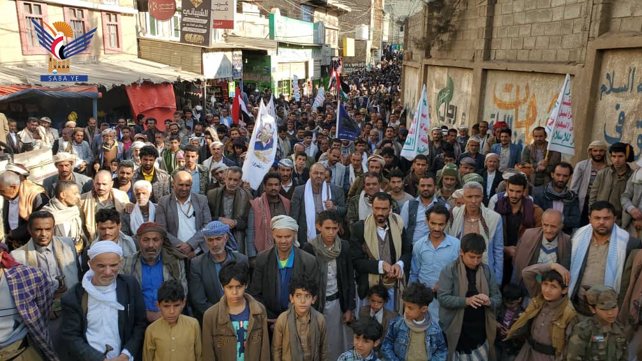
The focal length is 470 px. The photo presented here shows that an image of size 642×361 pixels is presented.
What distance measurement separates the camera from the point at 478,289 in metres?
3.75

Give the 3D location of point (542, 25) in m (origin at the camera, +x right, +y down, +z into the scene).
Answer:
(4.37, -3.06, 9.32)

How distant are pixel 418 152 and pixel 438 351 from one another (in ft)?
14.1

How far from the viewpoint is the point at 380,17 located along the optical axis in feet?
198

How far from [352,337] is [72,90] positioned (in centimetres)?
1157

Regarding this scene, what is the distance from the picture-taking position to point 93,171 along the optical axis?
8.02m

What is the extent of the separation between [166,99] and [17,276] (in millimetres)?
13883

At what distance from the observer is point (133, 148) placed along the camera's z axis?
830 centimetres

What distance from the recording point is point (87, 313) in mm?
3355

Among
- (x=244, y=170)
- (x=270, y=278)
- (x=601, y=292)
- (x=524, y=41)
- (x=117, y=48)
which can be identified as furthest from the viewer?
(x=117, y=48)

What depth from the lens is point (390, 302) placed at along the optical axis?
4.40m

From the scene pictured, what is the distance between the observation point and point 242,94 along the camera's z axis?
16.1 meters

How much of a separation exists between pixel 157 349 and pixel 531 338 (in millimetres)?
2823

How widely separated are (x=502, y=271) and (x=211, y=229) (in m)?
2.74

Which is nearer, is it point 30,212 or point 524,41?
point 30,212

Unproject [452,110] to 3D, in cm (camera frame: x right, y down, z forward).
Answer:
(380, -202, 1366)

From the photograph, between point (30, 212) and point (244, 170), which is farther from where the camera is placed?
point (244, 170)

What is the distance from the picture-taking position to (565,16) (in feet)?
28.1

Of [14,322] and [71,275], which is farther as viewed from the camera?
[71,275]

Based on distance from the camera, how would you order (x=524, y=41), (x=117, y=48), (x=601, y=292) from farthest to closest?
(x=117, y=48), (x=524, y=41), (x=601, y=292)

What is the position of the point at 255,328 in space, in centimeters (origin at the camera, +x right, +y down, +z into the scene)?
(-48, 108, 345)

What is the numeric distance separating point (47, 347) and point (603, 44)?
8145 mm

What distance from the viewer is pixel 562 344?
3.53 meters
